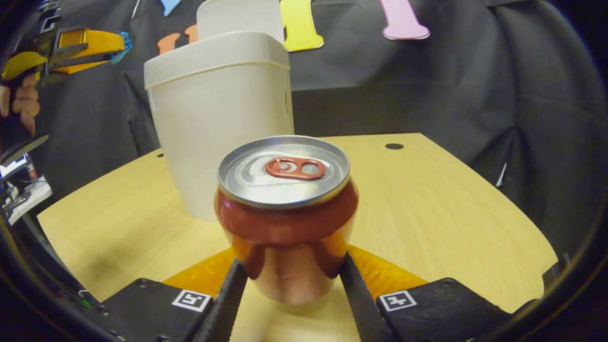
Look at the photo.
Say which is nearer to the lens: pixel 351,292 or pixel 181,69.
pixel 351,292

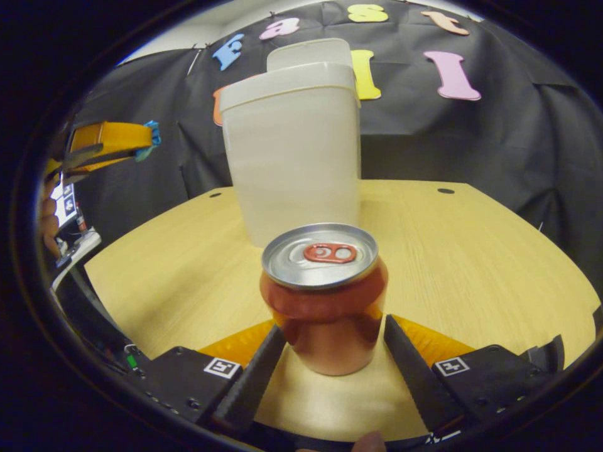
Say which is nearer to the lens: pixel 478,210 or pixel 259,171.
pixel 259,171

